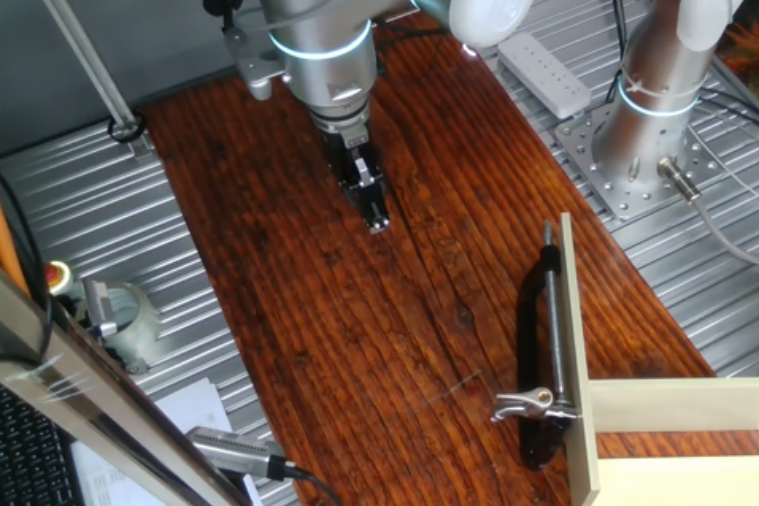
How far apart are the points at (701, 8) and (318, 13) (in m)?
0.50
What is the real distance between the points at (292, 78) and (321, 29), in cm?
8.6
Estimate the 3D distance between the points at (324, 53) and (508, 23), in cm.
18.0
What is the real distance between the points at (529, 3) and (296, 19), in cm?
21.6
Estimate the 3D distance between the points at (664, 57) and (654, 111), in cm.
10.4
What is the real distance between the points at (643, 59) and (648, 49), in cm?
1.9
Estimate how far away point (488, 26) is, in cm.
66.4
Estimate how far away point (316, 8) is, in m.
0.66
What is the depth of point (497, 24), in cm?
67.1
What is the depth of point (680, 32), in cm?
96.9
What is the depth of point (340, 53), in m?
0.72
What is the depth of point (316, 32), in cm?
68.2
